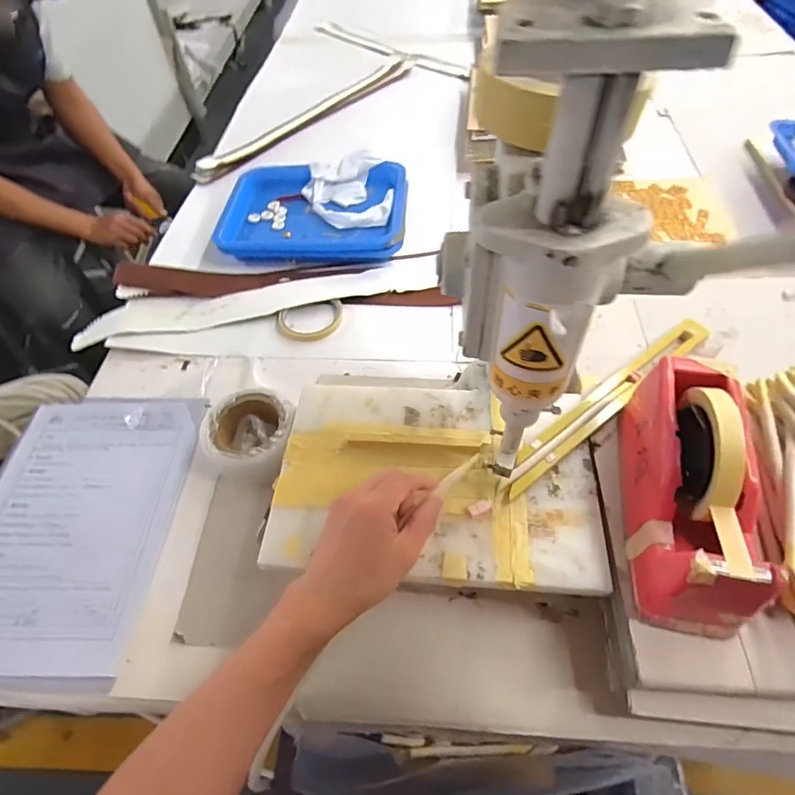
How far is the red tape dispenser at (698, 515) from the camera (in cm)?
39.2
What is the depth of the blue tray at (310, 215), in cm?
79.0
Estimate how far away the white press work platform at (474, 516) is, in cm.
47.0
